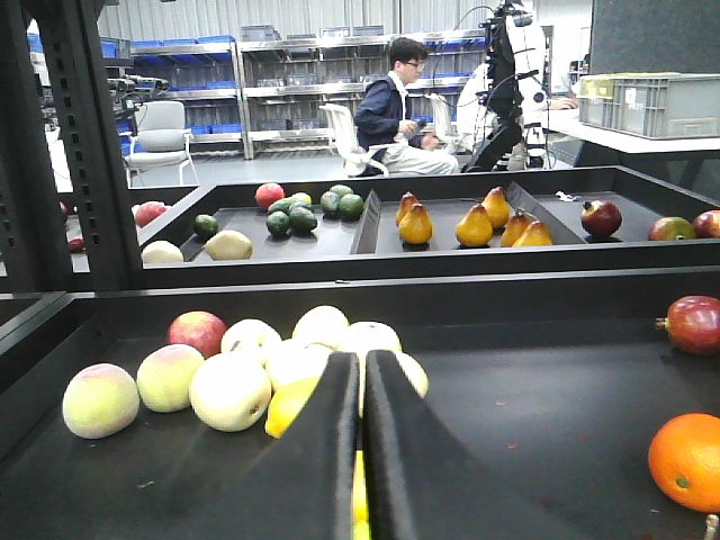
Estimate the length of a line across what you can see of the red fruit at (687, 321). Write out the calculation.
Physical size ≈ 7.1 cm
Opposite edges: (687, 296), (687, 352)
Size in the image = 352 - 296 = 56 px
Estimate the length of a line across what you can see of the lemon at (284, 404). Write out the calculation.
Physical size ≈ 6.2 cm
Opposite edges: (267, 432), (302, 379)
Size in the image = sqrt((302 - 267)^2 + (432 - 379)^2) = 64 px
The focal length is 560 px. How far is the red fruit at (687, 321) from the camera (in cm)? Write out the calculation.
Distance from the camera = focal length * physical size / size in the image = 560 * 7.1 / 56 = 71.0 cm
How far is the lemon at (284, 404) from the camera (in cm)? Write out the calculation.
Distance from the camera = focal length * physical size / size in the image = 560 * 6.2 / 64 = 54.2 cm
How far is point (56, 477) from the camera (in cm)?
55.8
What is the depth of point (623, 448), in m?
0.554
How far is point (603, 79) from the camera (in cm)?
241.6
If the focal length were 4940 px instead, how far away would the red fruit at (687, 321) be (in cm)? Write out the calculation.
Distance from the camera = focal length * physical size / size in the image = 4940 * 7.1 / 56 = 626.3 cm
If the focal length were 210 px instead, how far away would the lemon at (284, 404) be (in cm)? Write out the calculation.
Distance from the camera = focal length * physical size / size in the image = 210 * 6.2 / 64 = 20.3 cm
